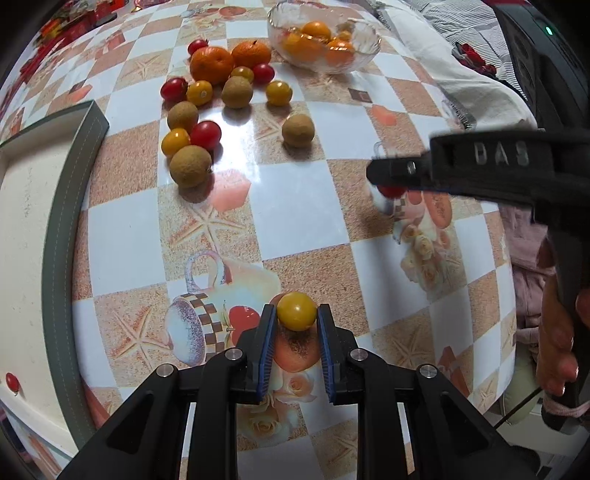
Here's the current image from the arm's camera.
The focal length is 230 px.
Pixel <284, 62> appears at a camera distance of 17.8 centimeters.
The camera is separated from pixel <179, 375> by 6.3 centimeters.
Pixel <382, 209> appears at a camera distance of 17.1 centimeters.
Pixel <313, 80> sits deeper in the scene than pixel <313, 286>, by 3.3 centimeters.
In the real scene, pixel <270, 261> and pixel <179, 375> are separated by 9.2 centimeters, point to point.
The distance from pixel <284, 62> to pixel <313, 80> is 4.1 centimeters.
